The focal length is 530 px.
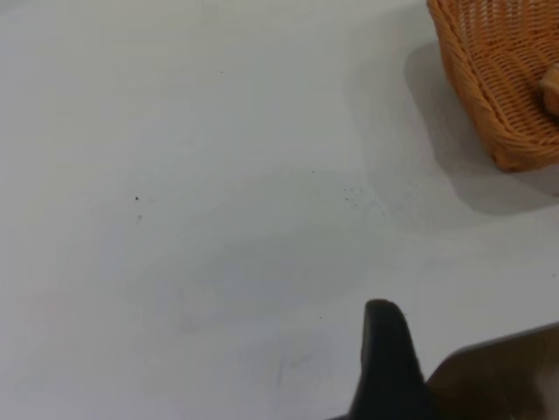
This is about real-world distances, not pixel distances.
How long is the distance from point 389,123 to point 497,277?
0.560 feet

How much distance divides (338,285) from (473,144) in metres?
0.180

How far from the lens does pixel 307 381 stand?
38.7 centimetres

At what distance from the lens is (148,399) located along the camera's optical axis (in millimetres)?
391

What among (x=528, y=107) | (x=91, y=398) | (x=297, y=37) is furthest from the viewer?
(x=297, y=37)

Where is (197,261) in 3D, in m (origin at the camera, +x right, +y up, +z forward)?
(-0.073, -0.038, 0.446)

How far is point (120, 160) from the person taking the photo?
509 mm

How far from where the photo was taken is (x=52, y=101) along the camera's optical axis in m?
0.555

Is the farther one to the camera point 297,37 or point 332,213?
point 297,37

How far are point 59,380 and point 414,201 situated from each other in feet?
1.027

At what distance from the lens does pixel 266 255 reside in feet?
1.450

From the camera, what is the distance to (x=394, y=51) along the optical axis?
53.7cm

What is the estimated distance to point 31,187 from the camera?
1.647 feet

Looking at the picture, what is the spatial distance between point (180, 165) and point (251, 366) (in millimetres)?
202

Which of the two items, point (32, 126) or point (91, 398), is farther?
point (32, 126)

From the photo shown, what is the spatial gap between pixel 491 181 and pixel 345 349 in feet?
0.628

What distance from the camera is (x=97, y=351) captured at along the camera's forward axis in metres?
0.414

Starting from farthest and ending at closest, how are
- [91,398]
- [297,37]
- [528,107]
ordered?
[297,37], [528,107], [91,398]

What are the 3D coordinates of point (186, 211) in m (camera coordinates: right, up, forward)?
(-0.088, 0.004, 0.473)

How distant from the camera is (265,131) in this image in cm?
51.1

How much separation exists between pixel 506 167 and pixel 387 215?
10.6 cm

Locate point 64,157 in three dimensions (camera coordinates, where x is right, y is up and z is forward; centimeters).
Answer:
(-21.2, 5.6, 51.7)
